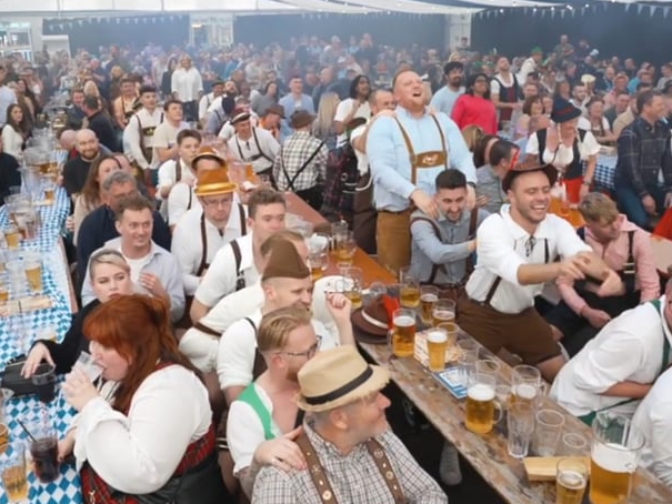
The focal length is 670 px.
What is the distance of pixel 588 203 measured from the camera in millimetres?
3558

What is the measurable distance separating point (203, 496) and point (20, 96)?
828cm

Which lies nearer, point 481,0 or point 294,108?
point 294,108

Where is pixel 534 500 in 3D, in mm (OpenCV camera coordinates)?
(533, 665, 1791)

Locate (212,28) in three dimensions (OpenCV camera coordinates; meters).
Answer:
(-4.51, -8.19, 24.59)

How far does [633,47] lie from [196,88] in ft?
36.2

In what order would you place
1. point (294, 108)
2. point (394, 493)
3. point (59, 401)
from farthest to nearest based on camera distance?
1. point (294, 108)
2. point (59, 401)
3. point (394, 493)

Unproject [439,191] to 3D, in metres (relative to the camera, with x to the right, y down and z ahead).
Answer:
(0.57, -0.33, 3.68)

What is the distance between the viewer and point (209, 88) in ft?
47.3

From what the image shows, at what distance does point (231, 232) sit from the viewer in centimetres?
375

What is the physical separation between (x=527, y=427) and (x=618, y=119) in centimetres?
682

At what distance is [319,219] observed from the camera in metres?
4.60

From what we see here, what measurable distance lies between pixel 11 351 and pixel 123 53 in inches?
680

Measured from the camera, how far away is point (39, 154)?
20.5 feet

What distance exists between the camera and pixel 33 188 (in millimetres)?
5418

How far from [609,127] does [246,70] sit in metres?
8.45

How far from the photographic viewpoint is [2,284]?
326 cm

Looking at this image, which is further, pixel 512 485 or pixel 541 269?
pixel 541 269

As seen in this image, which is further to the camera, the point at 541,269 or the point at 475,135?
the point at 475,135

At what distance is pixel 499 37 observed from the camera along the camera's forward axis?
2109cm

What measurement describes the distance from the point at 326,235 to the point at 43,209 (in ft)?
7.88

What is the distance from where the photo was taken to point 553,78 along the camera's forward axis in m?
11.4

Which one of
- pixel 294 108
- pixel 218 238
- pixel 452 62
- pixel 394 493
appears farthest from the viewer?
pixel 294 108
